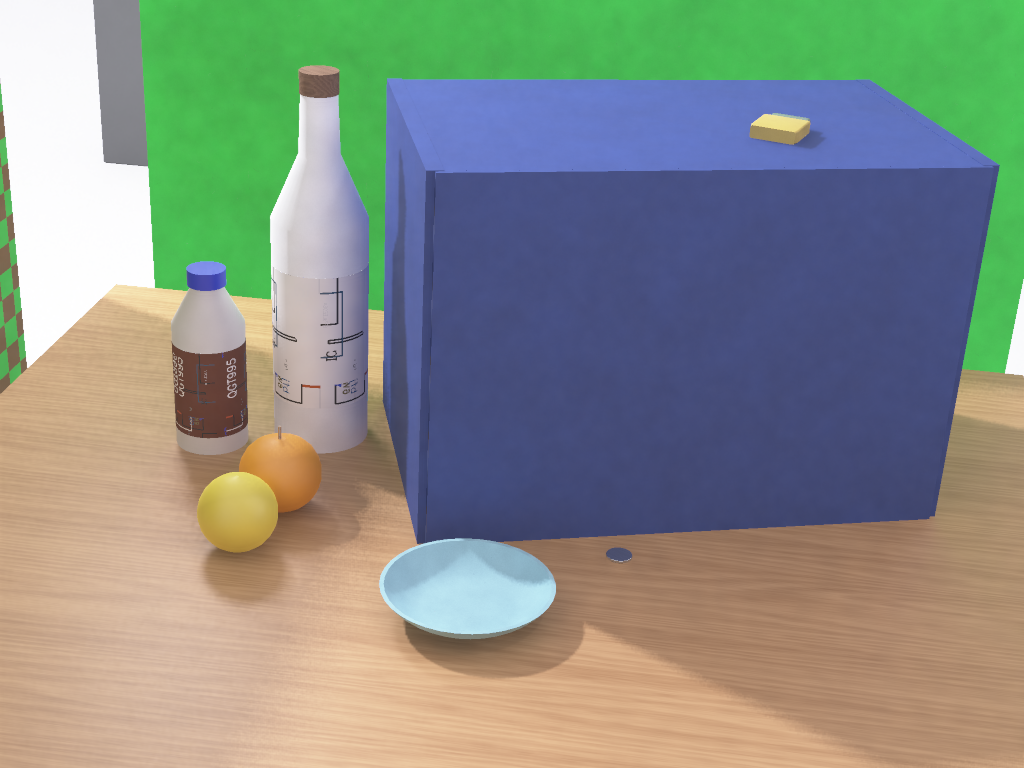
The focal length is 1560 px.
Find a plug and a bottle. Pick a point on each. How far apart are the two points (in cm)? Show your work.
Plug: at (780, 128), depth ≈ 111.1 cm
Bottle: at (209, 365), depth ≈ 120.7 cm
Offset across the image ≈ 45.7 cm
Depth offset = 120.7 − 111.1 = 9.6 cm
Distance = √(offset across the image² + depth offset²) = √(45.7² + 9.6²) = 46.7 cm
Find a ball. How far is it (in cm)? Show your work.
Pixel: (237, 512)
Edge pixels: (197, 512), (277, 512)
Size in pixels = 277 − 197 = 80 px
Physical size ≈ 5.5 cm
Depth = focal length × physical size / size in pixels = 1560 × 5.5 / 80 = 107.2 cm
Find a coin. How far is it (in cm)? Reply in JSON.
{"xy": [619, 555], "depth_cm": 112.6}
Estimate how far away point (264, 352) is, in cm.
142.4
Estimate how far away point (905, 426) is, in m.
1.160
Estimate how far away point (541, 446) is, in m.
1.112
